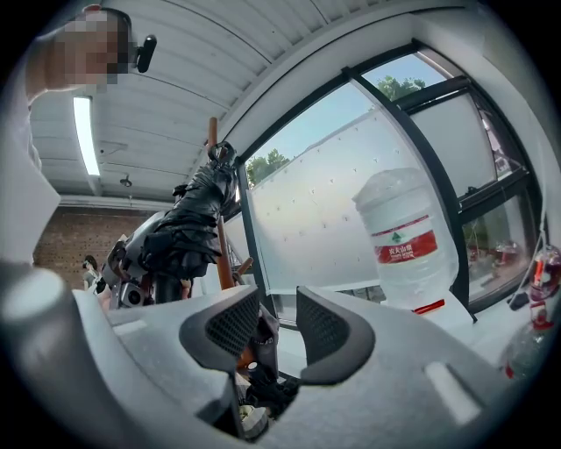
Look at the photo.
Of the pair the spot at pixel [367, 272] and the spot at pixel [279, 207], the one farther out is the spot at pixel [279, 207].
Taking depth into account, the spot at pixel [302, 311] and the spot at pixel [187, 227] are 0.132 m apart.
The camera sees the spot at pixel [187, 227] at a depth of 0.119 m.
The spot at pixel [170, 205] and the spot at pixel [367, 272] sit about 3.607 m from each other.
Between the spot at pixel [302, 311] and the spot at pixel [170, 205], the one more in the foreground is the spot at pixel [302, 311].
